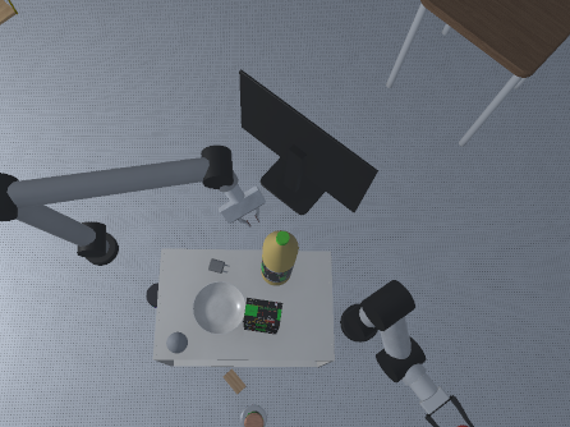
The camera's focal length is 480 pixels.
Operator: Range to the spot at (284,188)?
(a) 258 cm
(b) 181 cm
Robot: (b)
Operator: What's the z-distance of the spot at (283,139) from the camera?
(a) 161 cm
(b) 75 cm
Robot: (a)
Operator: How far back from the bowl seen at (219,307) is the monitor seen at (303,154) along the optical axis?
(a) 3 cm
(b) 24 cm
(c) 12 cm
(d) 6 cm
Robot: (b)
